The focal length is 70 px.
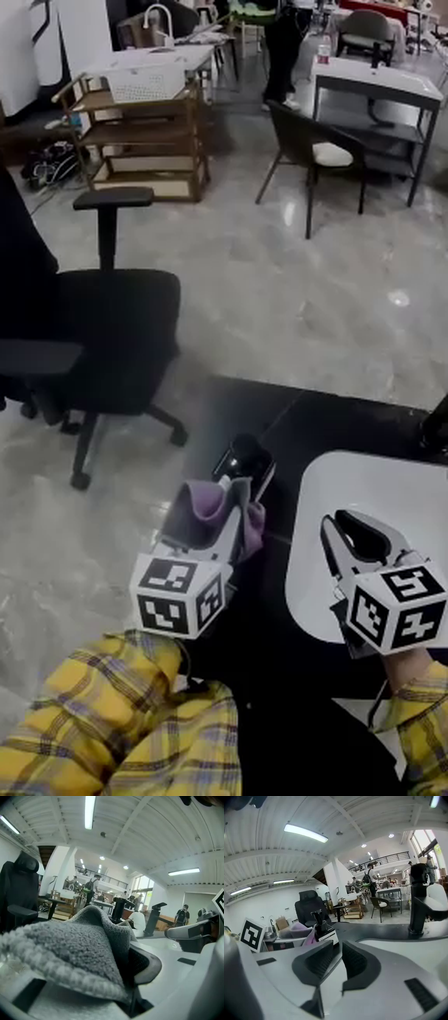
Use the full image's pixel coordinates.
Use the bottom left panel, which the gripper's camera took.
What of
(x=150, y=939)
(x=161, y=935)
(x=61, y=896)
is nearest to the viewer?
(x=150, y=939)

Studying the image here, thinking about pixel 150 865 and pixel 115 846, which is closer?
pixel 115 846

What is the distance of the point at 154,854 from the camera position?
1.712m

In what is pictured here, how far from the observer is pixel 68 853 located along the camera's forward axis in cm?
179.9

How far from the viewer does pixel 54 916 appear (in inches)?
62.46

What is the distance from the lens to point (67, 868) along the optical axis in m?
2.072

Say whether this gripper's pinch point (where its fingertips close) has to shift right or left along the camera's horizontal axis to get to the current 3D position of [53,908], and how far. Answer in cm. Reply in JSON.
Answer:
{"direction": "left", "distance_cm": 77.4}

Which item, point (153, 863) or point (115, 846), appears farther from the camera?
point (153, 863)

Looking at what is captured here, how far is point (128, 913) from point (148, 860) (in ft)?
7.742

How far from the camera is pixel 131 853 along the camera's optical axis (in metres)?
2.096

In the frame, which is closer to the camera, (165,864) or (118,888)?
(165,864)

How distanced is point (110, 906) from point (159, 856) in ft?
8.415

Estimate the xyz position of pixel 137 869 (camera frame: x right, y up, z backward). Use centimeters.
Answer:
(115.6, 179.8, -270.1)

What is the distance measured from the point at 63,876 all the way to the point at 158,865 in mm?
3789

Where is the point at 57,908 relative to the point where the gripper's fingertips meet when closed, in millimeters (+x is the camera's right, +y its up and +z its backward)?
(-2022, 47, -1929)

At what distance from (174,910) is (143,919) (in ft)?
8.914

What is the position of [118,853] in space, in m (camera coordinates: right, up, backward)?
(0.271, 2.249, -2.300)

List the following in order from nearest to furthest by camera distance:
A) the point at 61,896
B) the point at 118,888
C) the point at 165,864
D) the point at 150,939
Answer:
the point at 150,939 → the point at 61,896 → the point at 165,864 → the point at 118,888

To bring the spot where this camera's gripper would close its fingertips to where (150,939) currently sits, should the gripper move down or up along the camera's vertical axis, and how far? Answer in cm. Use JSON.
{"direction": "down", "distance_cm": 12.0}

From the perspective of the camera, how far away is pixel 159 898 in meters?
3.973

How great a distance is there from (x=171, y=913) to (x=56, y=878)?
6090mm

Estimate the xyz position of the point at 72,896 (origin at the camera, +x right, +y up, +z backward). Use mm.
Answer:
(-1131, 344, -1723)

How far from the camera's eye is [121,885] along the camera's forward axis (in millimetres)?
5033

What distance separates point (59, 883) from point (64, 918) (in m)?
1.259

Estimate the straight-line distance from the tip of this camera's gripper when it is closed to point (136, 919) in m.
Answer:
1.990

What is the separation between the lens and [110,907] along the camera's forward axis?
238.3 cm

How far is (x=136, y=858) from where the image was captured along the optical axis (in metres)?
2.246
